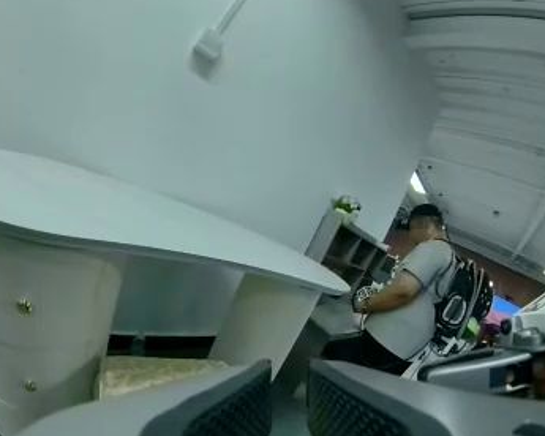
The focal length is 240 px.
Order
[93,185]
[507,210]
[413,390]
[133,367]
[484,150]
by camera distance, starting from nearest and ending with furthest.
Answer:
[413,390], [133,367], [93,185], [484,150], [507,210]

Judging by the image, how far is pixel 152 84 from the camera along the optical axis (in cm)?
74.8

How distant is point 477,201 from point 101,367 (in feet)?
14.159

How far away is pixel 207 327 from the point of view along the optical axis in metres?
1.173

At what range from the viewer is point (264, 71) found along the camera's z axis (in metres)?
0.970

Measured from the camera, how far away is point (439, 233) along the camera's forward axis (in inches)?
45.82

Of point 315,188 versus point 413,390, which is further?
point 315,188

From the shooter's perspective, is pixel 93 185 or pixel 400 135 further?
pixel 400 135

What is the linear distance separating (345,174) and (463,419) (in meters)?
1.523

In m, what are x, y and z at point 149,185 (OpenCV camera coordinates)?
(-0.465, -0.128, 0.855)

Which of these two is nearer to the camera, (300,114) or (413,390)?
(413,390)

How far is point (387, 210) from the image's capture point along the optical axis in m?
1.927

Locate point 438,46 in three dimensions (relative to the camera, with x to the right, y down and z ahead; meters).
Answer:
(1.132, -1.237, 1.283)

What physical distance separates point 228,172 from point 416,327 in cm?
117.9

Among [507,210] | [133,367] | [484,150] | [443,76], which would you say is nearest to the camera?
[133,367]

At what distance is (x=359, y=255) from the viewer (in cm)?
174.9

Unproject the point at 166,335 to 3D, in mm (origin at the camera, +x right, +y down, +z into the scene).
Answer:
(-522, 562, 1028)

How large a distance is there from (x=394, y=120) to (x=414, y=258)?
1078 millimetres

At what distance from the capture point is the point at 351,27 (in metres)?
1.132

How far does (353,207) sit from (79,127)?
139.2 centimetres

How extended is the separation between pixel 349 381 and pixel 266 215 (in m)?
1.144

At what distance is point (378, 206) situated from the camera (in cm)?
180.4

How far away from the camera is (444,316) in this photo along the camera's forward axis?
3.176 ft
